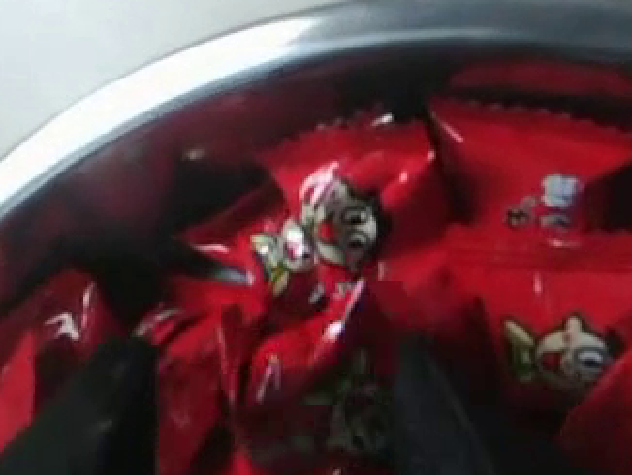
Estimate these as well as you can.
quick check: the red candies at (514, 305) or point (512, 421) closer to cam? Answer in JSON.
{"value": "point (512, 421)"}
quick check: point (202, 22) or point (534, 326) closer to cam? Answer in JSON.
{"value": "point (534, 326)"}
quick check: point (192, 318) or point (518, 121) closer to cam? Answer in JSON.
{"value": "point (518, 121)"}
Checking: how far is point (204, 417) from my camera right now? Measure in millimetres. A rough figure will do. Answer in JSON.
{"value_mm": 152}
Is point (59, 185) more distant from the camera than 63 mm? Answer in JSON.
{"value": true}
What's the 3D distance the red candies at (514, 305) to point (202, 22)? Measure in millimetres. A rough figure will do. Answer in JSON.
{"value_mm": 80}
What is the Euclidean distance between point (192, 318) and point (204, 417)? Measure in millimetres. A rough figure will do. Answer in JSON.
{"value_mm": 15}
